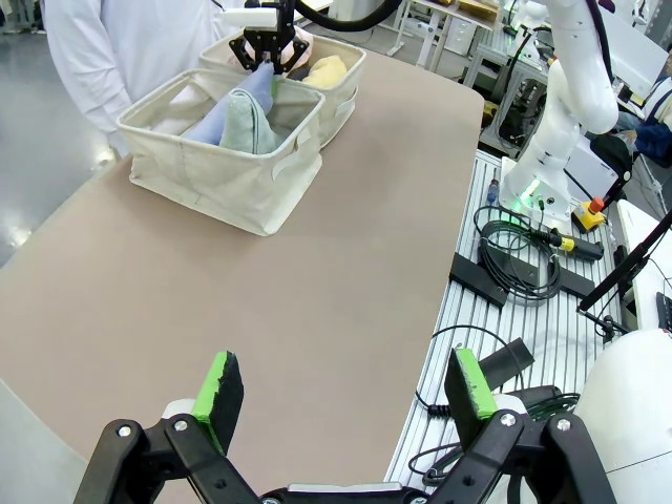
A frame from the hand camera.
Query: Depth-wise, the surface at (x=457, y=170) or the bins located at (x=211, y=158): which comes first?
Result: bins located at (x=211, y=158)
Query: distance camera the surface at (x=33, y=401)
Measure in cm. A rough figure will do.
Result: 34
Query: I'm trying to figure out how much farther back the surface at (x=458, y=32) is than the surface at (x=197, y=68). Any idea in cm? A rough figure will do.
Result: 292
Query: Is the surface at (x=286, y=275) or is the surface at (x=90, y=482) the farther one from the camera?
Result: surface at (x=286, y=275)
